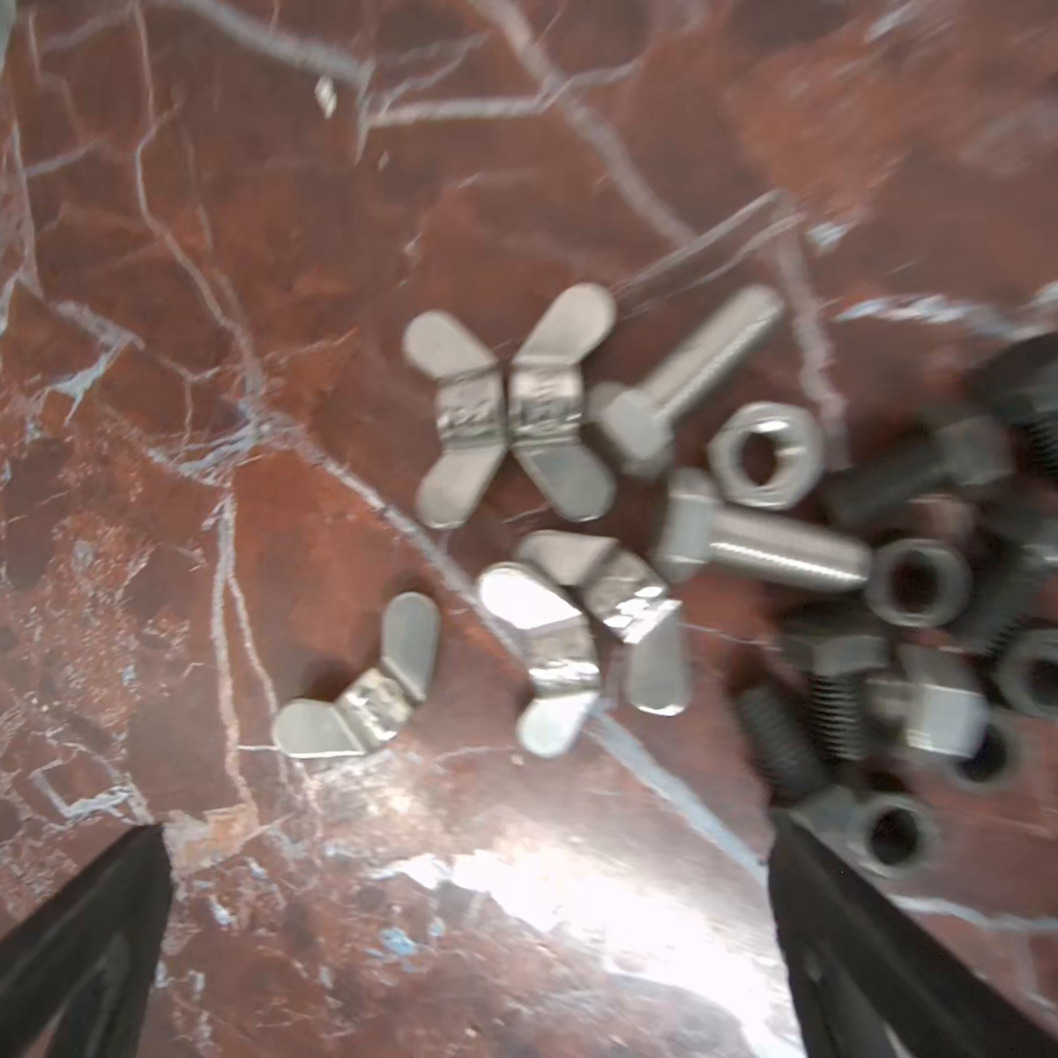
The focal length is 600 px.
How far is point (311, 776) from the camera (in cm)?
17.8
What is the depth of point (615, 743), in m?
0.17
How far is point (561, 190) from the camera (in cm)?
15.9
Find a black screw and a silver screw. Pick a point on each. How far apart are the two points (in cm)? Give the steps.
Black screw: at (1033, 380), depth ≈ 13.1 cm
Silver screw: at (774, 548), depth ≈ 14.3 cm
Difference across the image ≈ 6.2 cm
Depth difference = 14.3 - 13.1 = 1.2 cm
Distance = √(difference across the image² + depth difference²) = √(6.2² + 1.2²) = 6.3 cm
